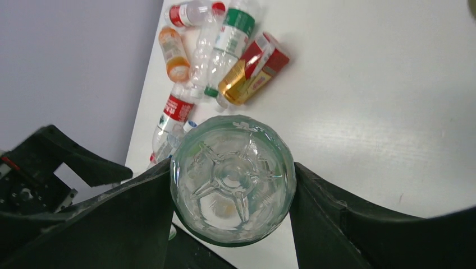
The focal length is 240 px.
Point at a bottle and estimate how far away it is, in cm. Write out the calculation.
Location: (177, 64)
Edges: (164, 56), (184, 51)
Size in pixels = √((184 − 164)² + (56 − 51)²) = 21 px
Physical size ≈ 5.6 cm
Depth = focal length × physical size ÷ size in pixels = 240 × 5.6 ÷ 21 = 64.0 cm
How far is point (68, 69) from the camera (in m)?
0.730
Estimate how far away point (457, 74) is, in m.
0.295
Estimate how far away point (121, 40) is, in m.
0.819
